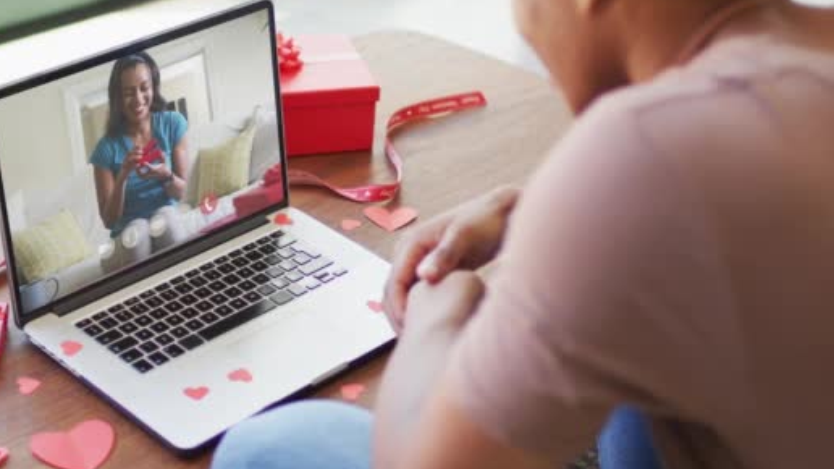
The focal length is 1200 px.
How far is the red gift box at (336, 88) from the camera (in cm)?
153.9
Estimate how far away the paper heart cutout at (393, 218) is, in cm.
140.2
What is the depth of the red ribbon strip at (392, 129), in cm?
155.3
